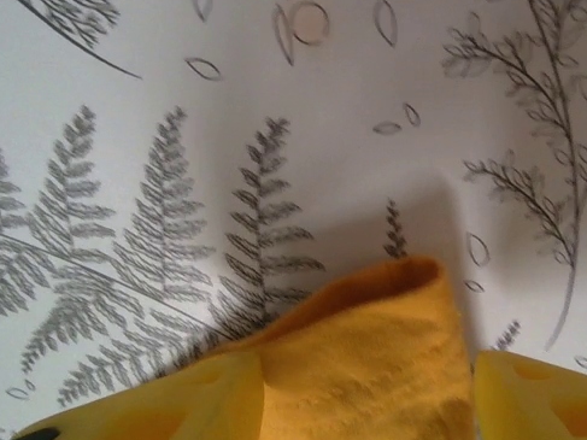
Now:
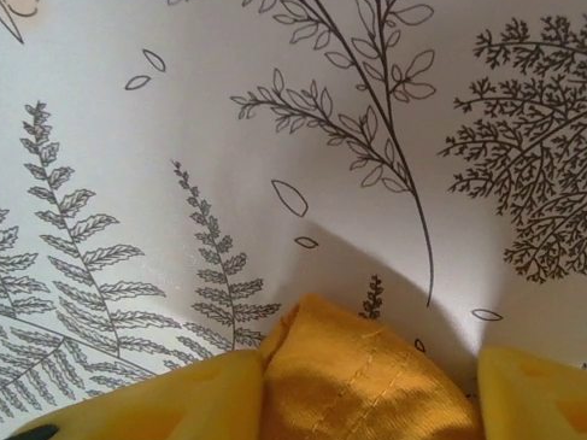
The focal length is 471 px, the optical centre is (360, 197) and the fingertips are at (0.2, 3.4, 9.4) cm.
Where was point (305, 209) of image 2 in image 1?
[486, 262]
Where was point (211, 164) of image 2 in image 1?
[422, 209]
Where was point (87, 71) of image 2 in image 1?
[344, 106]
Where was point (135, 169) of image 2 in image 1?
[350, 197]
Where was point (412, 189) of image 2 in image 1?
[573, 264]
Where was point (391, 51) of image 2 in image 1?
out of view
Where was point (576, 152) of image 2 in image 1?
out of view
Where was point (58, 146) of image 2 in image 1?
[284, 161]
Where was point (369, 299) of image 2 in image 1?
[503, 337]
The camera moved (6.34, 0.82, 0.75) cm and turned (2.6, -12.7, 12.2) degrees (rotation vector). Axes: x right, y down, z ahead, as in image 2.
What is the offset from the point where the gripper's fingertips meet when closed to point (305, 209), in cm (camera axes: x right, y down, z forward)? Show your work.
Same point in image 1: (486, 262)
Lens distortion: small
With the camera's turn undone = (486, 262) rotated by (-2.6, 12.7, -12.2) degrees = (622, 248)
Disparity in x = 622 - 305 = 317 px
Pixels from centre = 622 - 360 = 262 px
Depth = (focal length * move right - pixels from centre * move ahead) / disparity = (471 * 6.34 - 262 * 0.75) / 317 = (2986.14 - 196.5) / 317 = 2789.64 / 317 = 8.8 cm
Right of the camera = (x - centre x) * depth / focal length = (305 - 360) * 8.8 / 471 = -1.0 cm
Down from the camera = (y - centre y) * depth / focal length = (209 - 197) * 8.8 / 471 = 0.2 cm
Offset = (right, down, depth) - fingertips = (-1.0, 0.2, 8.8) - (0.2, 3.4, 9.4) = (-1.2, -3.2, -0.6) cm
Would the fingertips close on that exact spot? no
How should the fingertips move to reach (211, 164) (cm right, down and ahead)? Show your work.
Same point in image 1: (422, 209)
Lens distortion: small
With the camera's turn undone = (422, 209) rotated by (-2.6, 12.7, -12.2) degrees = (536, 206)
Disparity in x = 536 - 211 = 325 px
Pixels from centre = 536 - 360 = 176 px
Depth = (focal length * move right - pixels from centre * move ahead) / disparity = (471 * 6.34 - 176 * 0.75) / 325 = (2986.14 - 132) / 325 = 2854.14 / 325 = 8.8 cm
Right of the camera = (x - centre x) * depth / focal length = (211 - 360) * 8.8 / 471 = -2.8 cm
Down from the camera = (y - centre y) * depth / focal length = (164 - 197) * 8.8 / 471 = -0.6 cm
Offset = (right, down, depth) - fingertips = (-2.8, -0.6, 8.8) - (0.2, 3.4, 9.4) = (-3.0, -4.0, -0.6) cm
Would the fingertips close on that exact spot? no
